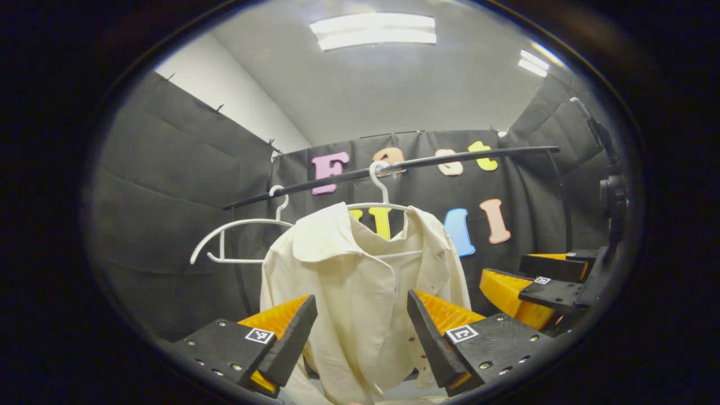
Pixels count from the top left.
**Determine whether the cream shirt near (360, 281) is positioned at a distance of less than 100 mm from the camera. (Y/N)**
N

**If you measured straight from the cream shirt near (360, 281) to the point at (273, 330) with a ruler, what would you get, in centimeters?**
I'd say 16.1 cm.

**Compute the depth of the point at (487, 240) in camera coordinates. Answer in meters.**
Approximately 0.753 m.

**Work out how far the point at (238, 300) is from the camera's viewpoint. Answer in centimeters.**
That's 67.5 cm.

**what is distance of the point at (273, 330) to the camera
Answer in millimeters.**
Around 73 mm.

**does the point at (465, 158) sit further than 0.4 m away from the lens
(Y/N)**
N

